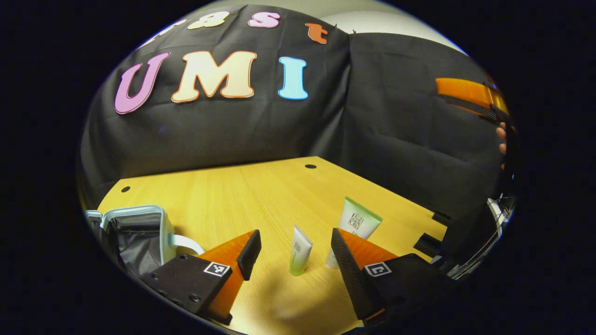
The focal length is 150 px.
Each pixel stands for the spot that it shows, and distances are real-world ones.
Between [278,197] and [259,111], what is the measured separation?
412mm

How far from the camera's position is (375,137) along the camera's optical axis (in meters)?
0.729

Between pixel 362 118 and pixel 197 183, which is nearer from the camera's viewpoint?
pixel 197 183

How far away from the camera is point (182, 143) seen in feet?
1.461

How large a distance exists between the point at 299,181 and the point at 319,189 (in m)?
0.082

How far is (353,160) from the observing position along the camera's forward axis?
909mm

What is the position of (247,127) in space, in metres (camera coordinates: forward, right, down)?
(0.577, -0.215, -0.209)

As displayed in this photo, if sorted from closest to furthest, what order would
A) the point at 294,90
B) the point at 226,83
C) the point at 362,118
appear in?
the point at 226,83 → the point at 294,90 → the point at 362,118

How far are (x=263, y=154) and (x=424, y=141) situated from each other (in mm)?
860

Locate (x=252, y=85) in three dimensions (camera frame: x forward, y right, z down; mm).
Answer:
(495, -186, -397)

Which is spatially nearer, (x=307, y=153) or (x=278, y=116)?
(x=278, y=116)

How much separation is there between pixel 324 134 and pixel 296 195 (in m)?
0.530

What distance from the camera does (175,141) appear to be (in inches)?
16.73

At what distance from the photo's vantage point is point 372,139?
750mm

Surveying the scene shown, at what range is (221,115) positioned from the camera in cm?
48.8

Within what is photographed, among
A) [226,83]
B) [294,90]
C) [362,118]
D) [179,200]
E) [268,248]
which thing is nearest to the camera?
[268,248]

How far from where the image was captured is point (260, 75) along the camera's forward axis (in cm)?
48.4

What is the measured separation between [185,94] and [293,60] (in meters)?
0.498

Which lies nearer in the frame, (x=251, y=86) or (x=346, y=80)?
(x=251, y=86)

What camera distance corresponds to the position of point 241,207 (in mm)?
356

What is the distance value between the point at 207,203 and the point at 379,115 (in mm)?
887

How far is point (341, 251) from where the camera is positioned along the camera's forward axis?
0.338 feet

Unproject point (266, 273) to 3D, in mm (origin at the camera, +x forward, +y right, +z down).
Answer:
(185, -52, 191)
